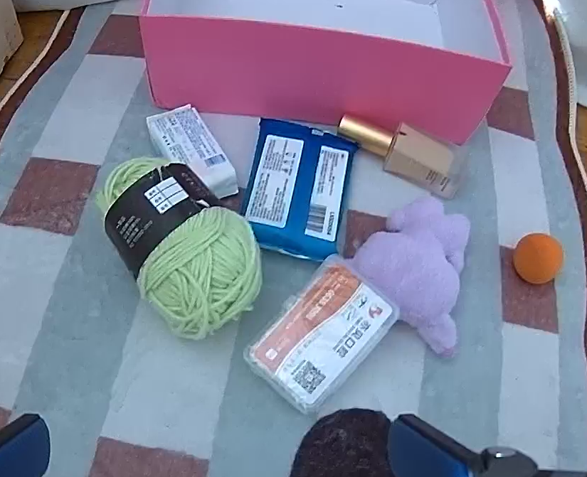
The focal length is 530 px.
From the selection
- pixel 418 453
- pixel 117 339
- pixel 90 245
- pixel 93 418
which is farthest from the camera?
pixel 90 245

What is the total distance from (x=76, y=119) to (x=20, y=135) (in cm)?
5.3

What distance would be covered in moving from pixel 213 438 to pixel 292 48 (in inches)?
11.01

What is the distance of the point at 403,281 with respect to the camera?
350 mm

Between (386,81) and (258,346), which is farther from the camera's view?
(386,81)

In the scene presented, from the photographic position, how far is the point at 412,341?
369mm

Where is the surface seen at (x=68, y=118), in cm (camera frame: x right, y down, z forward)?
(-19.5, -11.1, 43.3)

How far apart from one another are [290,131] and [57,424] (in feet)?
0.944

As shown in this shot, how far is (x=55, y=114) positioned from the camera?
1.422ft

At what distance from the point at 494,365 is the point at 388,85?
0.228 m

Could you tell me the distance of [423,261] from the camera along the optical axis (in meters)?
0.356

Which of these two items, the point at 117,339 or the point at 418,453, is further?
the point at 117,339

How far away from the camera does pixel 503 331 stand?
38.4cm

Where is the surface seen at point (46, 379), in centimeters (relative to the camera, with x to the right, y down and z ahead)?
(-16.3, 9.3, 31.6)

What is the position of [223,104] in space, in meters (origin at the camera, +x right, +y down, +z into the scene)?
(-0.057, -0.115, 0.441)

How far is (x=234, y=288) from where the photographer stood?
30.3 centimetres

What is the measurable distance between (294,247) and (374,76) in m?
0.149

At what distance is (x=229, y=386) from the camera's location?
1.095 feet

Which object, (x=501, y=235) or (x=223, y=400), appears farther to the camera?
(x=501, y=235)

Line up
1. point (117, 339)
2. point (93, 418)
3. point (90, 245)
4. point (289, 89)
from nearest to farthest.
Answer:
point (93, 418)
point (117, 339)
point (90, 245)
point (289, 89)

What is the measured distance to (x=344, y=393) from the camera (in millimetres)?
342

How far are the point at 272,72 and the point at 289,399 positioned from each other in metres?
0.245

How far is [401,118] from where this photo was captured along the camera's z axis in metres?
0.439
